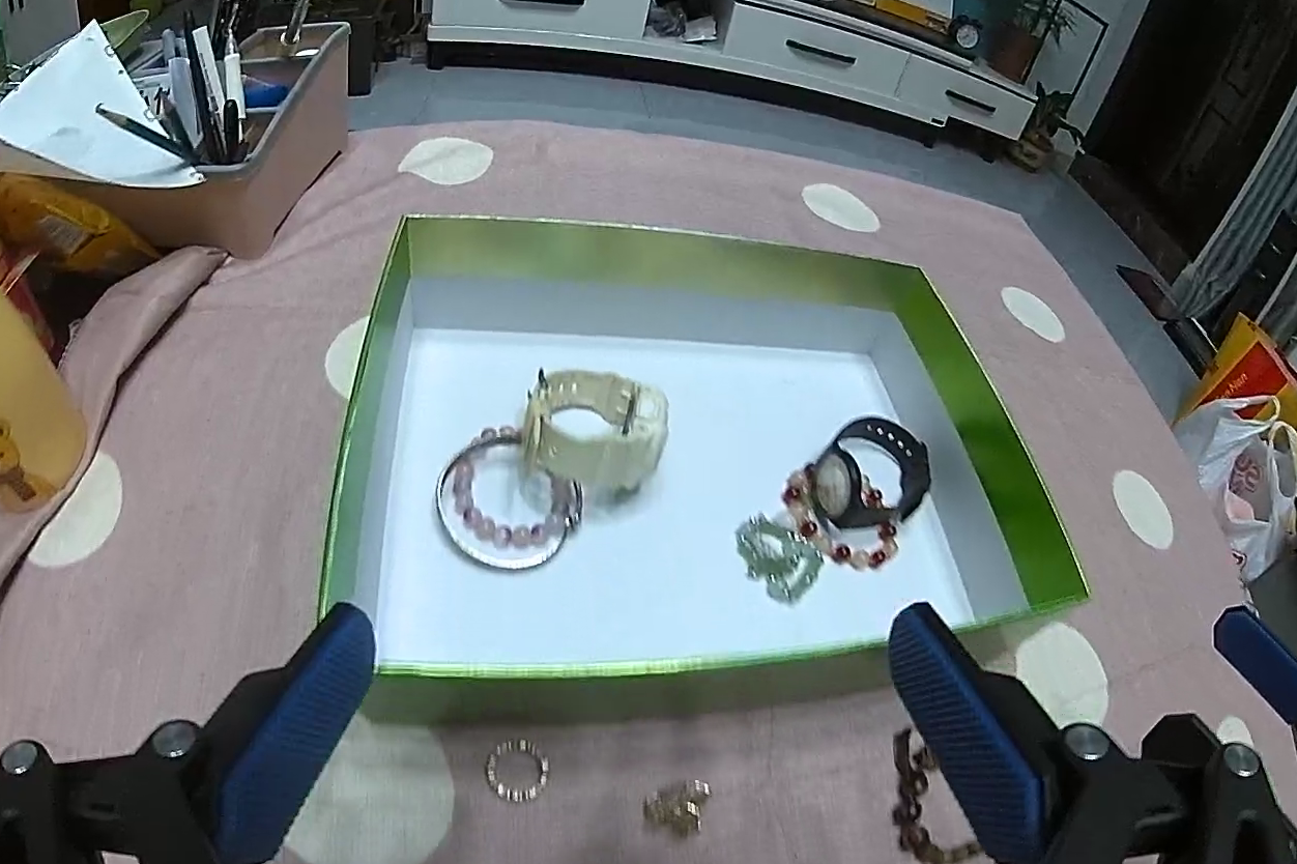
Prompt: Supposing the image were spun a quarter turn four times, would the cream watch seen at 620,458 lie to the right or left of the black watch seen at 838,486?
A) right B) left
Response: B) left

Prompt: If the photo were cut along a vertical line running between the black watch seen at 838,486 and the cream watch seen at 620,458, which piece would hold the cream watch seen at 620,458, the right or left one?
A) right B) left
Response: B) left

